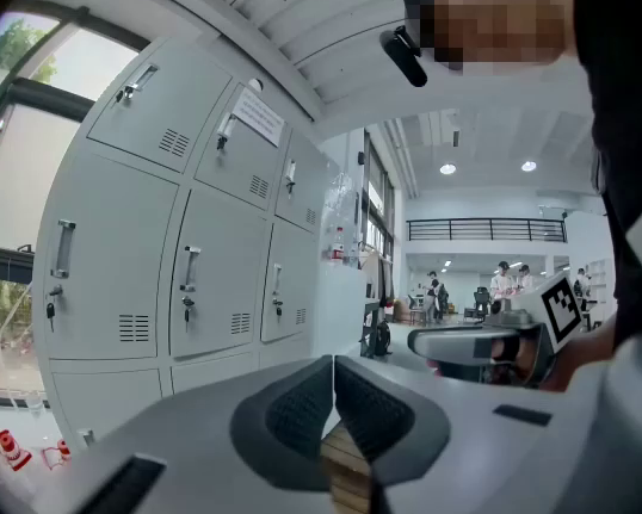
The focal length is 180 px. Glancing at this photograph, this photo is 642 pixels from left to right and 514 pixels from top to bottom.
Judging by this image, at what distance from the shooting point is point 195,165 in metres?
0.410

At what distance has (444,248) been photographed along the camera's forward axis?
4.715 metres

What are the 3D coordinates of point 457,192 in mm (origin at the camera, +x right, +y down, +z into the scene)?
(4451, -2183, 4860)

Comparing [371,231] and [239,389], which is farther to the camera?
[371,231]

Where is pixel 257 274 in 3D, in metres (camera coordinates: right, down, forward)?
(-0.213, 0.058, 0.581)

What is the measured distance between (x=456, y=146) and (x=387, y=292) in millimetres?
4703

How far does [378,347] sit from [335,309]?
1.607 meters

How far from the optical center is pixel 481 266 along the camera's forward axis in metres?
4.141

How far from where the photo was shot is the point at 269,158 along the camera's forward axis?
62.6 centimetres

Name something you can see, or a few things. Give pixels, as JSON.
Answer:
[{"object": "lockers", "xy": [127, 258]}]

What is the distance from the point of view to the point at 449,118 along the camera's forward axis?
3.161 meters

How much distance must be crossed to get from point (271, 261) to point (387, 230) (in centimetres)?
446.7

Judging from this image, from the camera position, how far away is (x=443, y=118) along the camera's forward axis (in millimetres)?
3234

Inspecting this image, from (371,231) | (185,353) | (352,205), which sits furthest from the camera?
(371,231)

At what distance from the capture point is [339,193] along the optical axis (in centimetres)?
118.2

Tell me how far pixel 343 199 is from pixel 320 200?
36.7cm

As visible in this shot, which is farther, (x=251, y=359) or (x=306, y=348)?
(x=306, y=348)

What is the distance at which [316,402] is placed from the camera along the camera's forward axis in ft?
0.267
